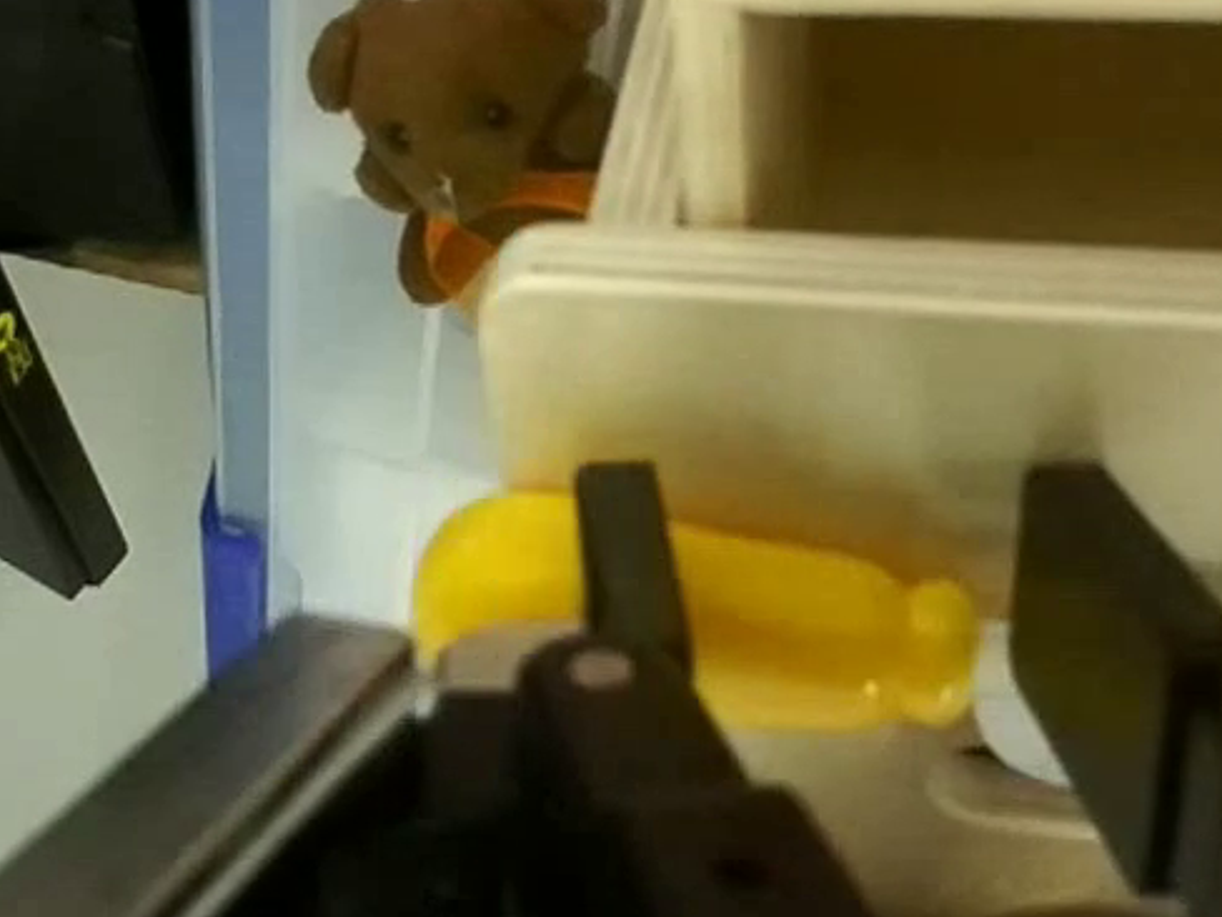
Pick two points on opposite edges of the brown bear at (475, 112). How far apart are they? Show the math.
True size ~ 3.7 cm
Endpoints: (357, 168), (584, 62)
Size in pixels = sqrt((584 - 357)**2 + (168 - 62)**2) = 251 px
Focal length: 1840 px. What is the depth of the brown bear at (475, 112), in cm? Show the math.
Depth = focal length * true size / size in pixels = 1840 * 3.7 / 251 = 27.1 cm
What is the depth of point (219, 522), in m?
0.41
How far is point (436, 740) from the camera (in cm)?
11.8
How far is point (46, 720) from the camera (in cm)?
114.7
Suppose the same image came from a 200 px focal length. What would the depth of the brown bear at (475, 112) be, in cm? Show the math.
Depth = focal length * true size / size in pixels = 200 * 3.7 / 251 = 2.9 cm
